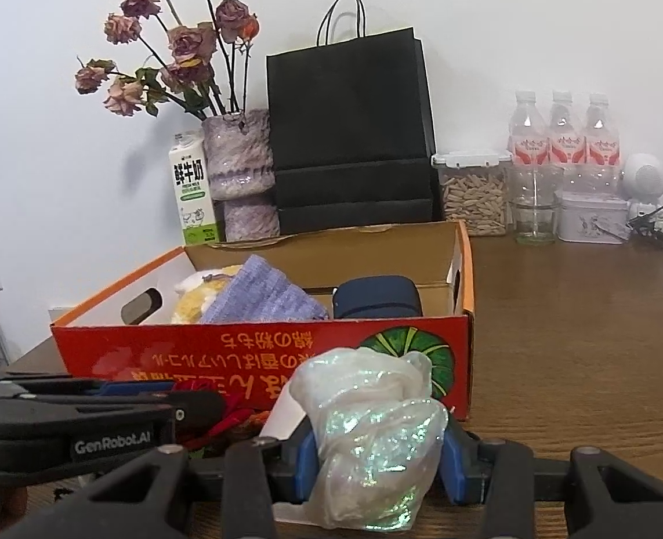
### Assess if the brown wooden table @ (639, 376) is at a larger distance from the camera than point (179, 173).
no

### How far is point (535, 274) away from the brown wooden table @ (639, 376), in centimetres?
21.8 centimetres

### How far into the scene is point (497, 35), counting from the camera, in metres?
0.601 metres

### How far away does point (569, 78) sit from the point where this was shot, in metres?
0.581 metres

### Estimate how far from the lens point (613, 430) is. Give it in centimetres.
19.6 centimetres

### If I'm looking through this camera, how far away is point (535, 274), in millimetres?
443 millimetres

